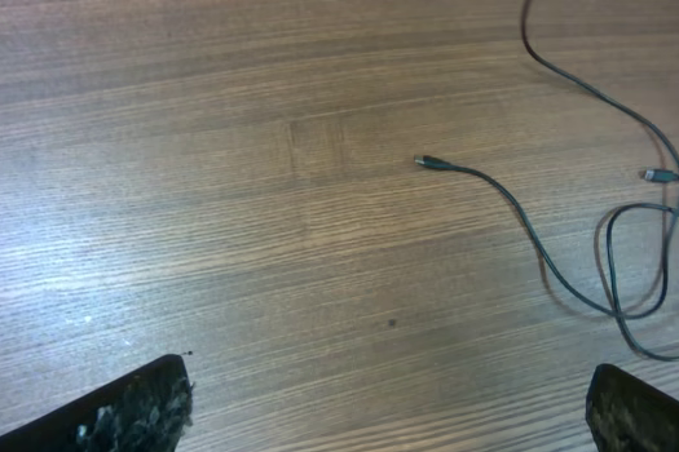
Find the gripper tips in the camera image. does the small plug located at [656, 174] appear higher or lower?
higher

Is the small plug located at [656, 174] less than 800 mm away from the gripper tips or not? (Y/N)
Y

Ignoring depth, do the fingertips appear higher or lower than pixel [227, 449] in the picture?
higher

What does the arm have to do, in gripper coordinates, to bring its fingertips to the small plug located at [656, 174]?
227 mm to the right, 41 mm down, 276 mm forward

